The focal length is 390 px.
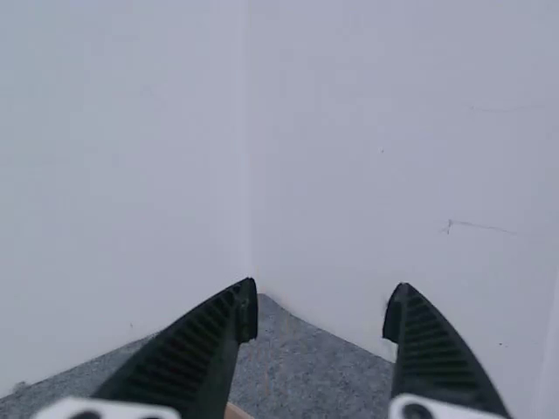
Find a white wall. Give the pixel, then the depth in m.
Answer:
(392, 131), 0.390 m

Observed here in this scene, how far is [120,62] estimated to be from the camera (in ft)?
1.385

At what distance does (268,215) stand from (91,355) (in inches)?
10.83

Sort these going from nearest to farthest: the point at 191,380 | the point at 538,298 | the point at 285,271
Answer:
1. the point at 191,380
2. the point at 538,298
3. the point at 285,271

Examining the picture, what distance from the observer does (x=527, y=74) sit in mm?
309

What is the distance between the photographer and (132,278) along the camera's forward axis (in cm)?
48.7

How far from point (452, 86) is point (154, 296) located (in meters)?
0.421

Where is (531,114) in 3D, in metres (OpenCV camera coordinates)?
(0.193, -0.075, 0.313)

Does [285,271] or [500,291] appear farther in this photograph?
[285,271]

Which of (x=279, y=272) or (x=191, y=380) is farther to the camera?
(x=279, y=272)

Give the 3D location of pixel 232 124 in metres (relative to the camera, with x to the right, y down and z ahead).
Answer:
(-0.075, -0.116, 0.533)

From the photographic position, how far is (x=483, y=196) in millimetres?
349

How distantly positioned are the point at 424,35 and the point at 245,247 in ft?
1.219

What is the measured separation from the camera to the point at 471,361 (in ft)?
0.282

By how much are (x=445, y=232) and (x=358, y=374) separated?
18.9 cm

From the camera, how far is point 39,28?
37.0 centimetres

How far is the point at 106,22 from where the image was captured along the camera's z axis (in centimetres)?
40.6

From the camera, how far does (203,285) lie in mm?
561
